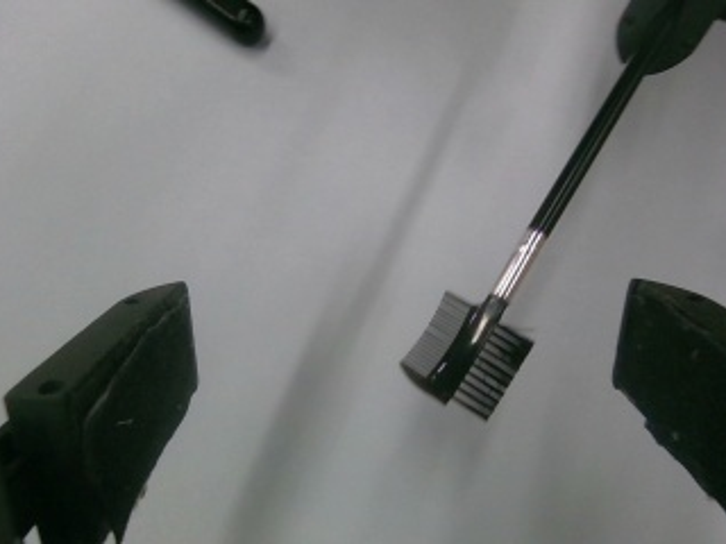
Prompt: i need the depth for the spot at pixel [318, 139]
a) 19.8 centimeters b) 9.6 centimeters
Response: a

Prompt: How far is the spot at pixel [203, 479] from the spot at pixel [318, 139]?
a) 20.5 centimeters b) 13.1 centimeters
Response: b

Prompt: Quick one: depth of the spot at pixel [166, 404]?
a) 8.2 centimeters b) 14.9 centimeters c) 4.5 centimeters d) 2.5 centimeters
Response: a

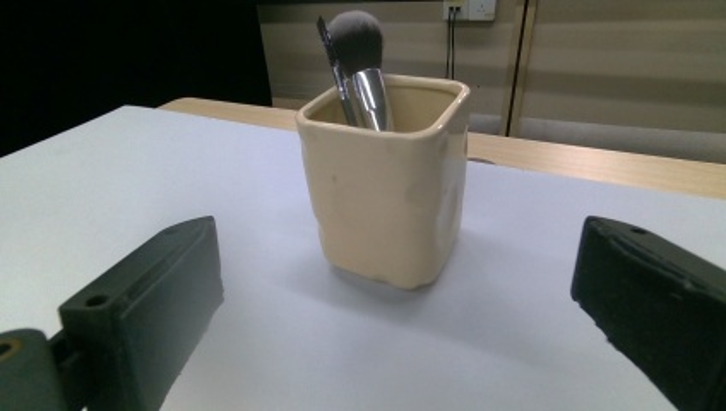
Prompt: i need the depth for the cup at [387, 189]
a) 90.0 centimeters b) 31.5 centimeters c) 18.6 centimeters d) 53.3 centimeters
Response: c

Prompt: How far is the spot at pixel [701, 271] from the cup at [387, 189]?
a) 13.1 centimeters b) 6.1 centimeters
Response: a

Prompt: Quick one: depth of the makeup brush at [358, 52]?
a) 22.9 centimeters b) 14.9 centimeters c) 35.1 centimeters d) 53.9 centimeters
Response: a

